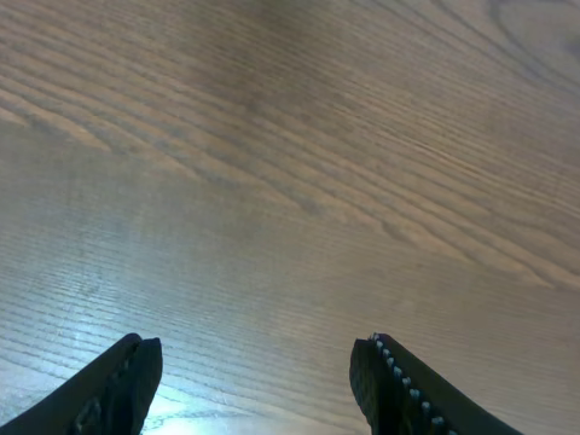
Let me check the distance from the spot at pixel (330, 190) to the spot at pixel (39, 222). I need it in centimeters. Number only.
23.6
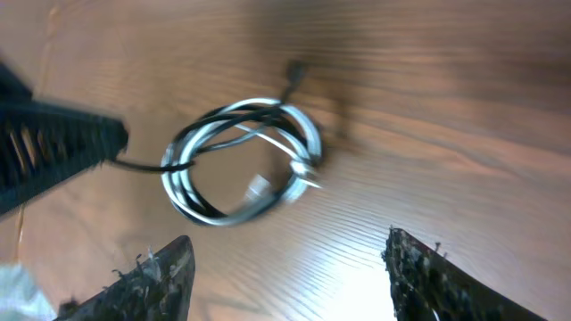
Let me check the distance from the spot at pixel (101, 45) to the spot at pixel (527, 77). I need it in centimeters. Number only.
65.6
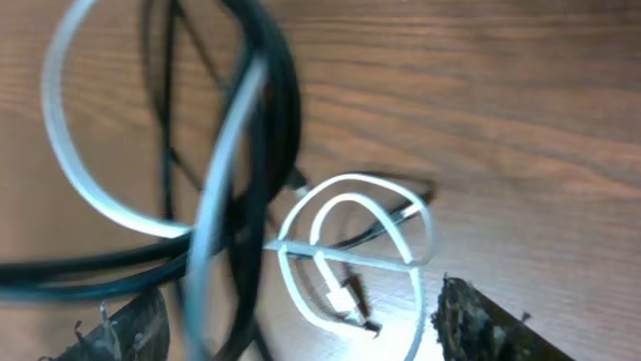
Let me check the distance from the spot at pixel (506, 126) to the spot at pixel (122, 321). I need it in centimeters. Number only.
22.4
